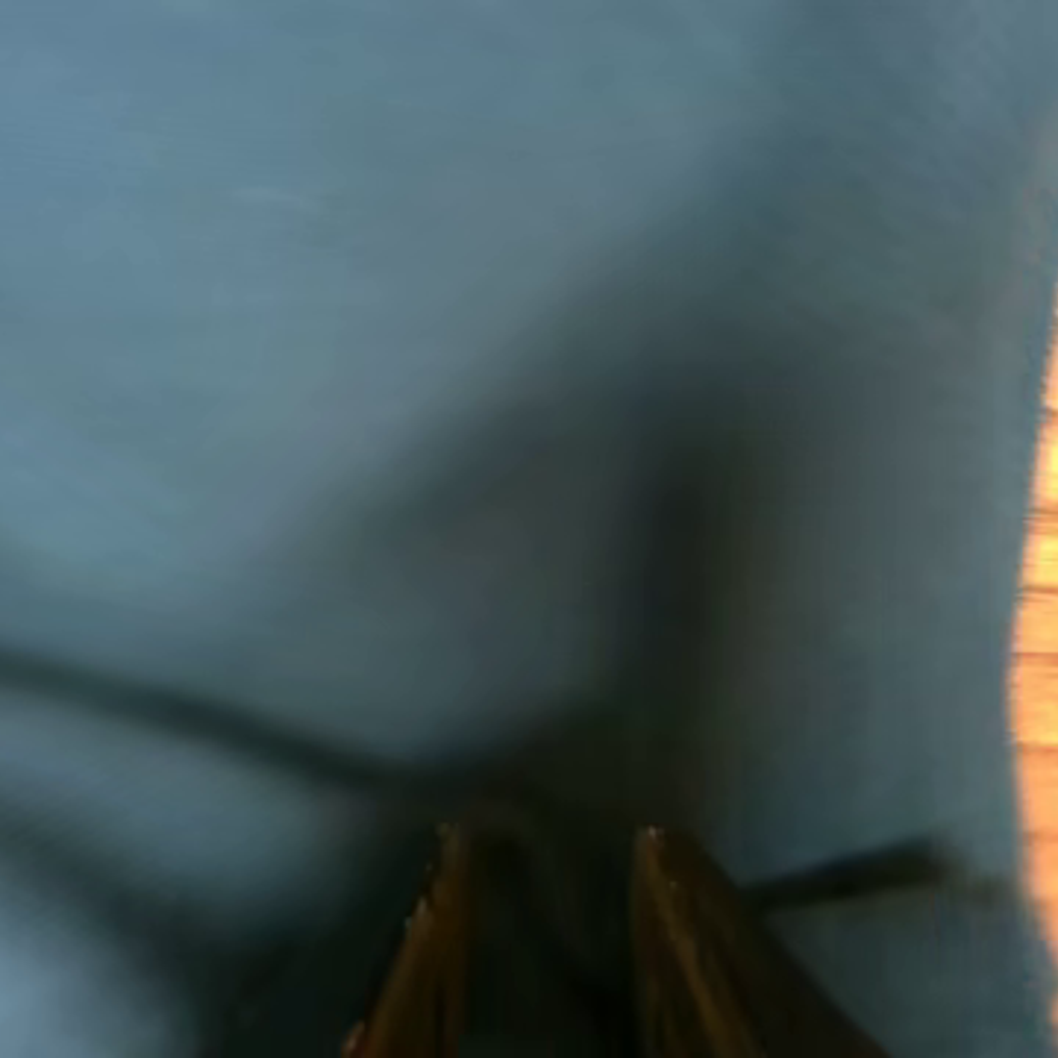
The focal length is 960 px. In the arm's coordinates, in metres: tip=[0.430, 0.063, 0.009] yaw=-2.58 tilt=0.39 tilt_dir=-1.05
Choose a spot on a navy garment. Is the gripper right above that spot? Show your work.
Navy garment: pixel (204, 333)
Spot straight below the gripper: (540, 809)
Error right in the picture ≈ -0.040 m
Error up in the picture ≈ 0.056 m
Picture right, in the arm's axes = (cos(yaw), sin(yaw)) = (cos(-2.58), sin(-2.58)) = (-0.846, -0.533)
Picture up, in the arm's axes = (-sin(yaw), cos(yaw)) = (0.533, -0.846)
Move = error right × picture right + error up × picture up = -0.040 × (-0.846, -0.533) + 0.056 × (0.533, -0.846) = (0.064, -0.026) m
Target = tip + move = (0.430, 0.063) + (0.064, -0.026) = (0.494, 0.037) m
Length of the move = √(0.064² + (-0.026)²) = 0.069 m
Lined up (within 0.02 m)? 0.069 ≥ 0.02, so no
